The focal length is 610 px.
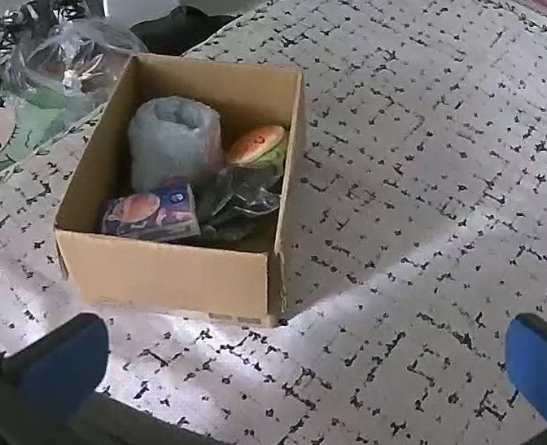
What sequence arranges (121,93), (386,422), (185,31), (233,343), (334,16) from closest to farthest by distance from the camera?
(386,422), (233,343), (121,93), (334,16), (185,31)

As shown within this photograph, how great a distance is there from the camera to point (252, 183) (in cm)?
47.3

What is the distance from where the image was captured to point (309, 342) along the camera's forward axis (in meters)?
0.442

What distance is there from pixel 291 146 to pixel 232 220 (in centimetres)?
7.8

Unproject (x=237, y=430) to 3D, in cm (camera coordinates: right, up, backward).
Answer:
(-2.6, -14.1, -39.5)

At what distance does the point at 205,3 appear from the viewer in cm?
155.3

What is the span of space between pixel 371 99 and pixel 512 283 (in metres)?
0.255

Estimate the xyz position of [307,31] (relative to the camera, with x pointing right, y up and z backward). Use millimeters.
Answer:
(38, 222, -683)

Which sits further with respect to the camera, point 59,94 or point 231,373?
point 59,94

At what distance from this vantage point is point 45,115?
1220 millimetres

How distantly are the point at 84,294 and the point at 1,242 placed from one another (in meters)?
0.108

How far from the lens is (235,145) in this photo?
20.89 inches

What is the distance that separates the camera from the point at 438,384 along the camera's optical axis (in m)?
0.416

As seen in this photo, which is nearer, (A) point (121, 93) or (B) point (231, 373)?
(B) point (231, 373)

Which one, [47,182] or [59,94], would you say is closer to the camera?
[47,182]

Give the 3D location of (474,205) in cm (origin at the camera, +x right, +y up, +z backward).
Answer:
(18.0, 1.4, -52.6)

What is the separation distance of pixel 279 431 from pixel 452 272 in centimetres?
18.8

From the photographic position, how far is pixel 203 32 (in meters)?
1.363

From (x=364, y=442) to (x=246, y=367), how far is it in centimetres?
10.1

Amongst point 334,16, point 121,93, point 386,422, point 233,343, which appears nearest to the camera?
point 386,422

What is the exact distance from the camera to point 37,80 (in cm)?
120.2

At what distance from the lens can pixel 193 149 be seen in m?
0.477

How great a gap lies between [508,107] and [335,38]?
0.699ft
